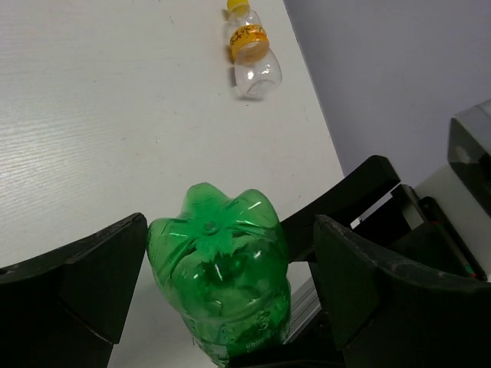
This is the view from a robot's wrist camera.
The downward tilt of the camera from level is 49 degrees.
